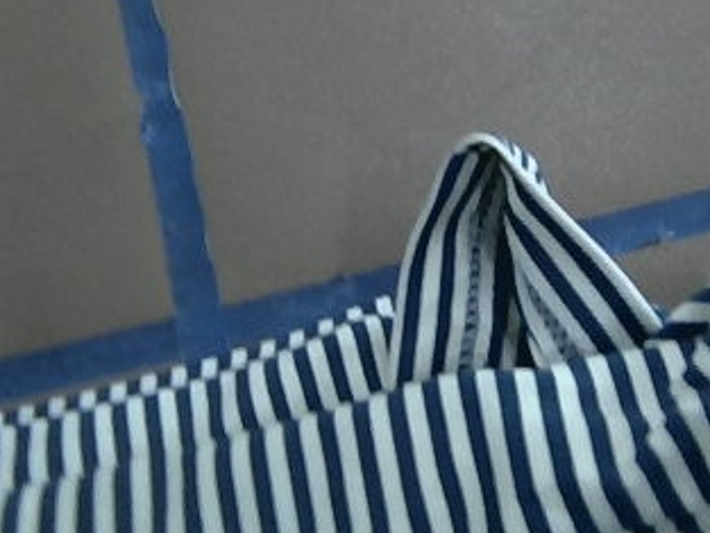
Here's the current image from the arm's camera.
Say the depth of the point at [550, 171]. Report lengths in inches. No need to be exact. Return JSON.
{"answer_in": 9}
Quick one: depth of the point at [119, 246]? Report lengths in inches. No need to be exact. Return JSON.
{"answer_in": 9}
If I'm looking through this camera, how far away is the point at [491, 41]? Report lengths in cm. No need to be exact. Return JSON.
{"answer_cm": 24}
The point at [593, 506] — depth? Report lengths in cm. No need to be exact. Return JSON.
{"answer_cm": 18}
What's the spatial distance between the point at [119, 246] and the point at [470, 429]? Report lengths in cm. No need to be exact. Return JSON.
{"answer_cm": 9}
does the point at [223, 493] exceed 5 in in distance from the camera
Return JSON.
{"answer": true}
